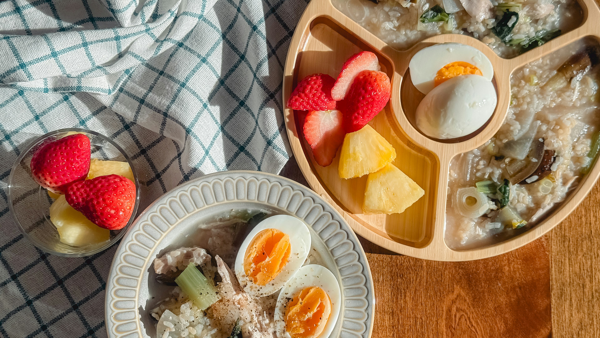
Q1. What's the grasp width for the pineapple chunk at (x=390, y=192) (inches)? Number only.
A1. 1.5

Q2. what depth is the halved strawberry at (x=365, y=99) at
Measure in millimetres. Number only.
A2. 306

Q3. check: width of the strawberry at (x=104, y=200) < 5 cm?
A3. Yep.

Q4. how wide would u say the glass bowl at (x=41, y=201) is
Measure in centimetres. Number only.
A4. 8.5

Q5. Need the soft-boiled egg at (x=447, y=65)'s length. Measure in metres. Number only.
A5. 0.054

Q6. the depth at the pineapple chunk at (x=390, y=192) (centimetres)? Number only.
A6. 31.6

